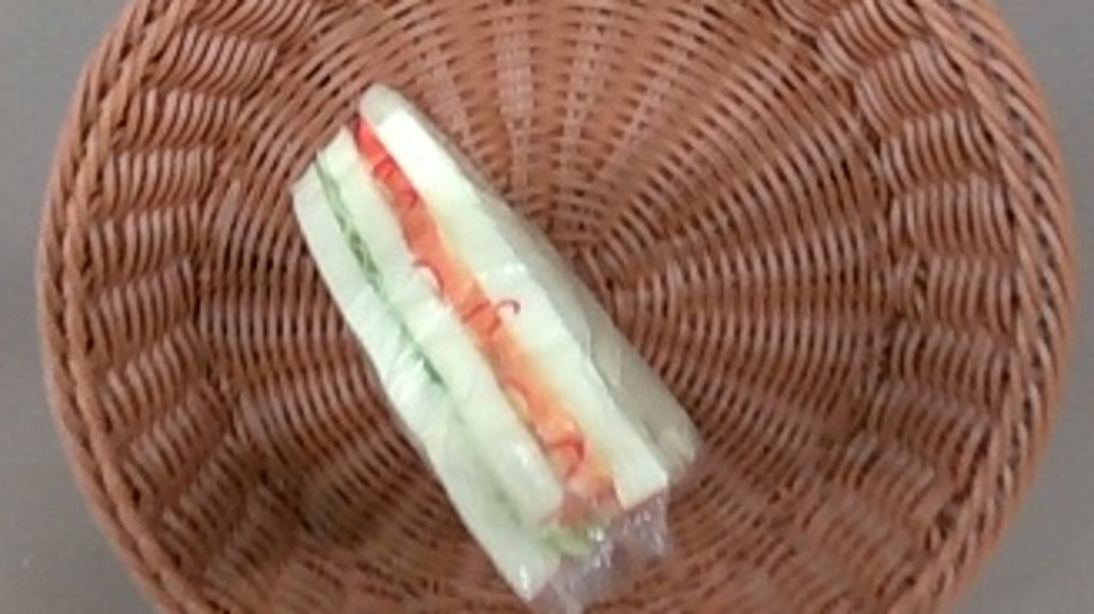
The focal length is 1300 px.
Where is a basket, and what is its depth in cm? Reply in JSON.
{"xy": [838, 178], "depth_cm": 39.2}
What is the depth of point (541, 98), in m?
0.38
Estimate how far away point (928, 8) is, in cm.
33.6
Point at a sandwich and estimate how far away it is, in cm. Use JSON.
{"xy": [495, 348], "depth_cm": 32.4}
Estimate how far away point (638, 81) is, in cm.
38.3
